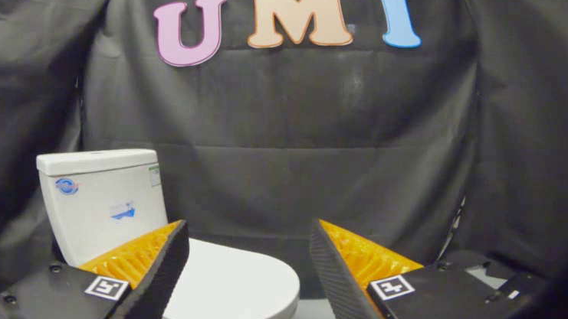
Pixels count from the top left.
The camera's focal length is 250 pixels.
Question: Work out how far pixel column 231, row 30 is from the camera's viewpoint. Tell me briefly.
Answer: Pixel column 231, row 30 sits 720 mm from the camera.

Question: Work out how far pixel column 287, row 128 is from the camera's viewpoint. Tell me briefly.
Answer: Pixel column 287, row 128 sits 810 mm from the camera.

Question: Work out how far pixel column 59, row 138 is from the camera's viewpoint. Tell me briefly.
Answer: Pixel column 59, row 138 sits 623 mm from the camera.

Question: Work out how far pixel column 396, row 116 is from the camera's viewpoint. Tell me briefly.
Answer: Pixel column 396, row 116 sits 790 mm from the camera.

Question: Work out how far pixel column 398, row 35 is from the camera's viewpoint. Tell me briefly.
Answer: Pixel column 398, row 35 sits 704 mm from the camera.

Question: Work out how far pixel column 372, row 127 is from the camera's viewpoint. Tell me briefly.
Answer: Pixel column 372, row 127 sits 802 mm from the camera.

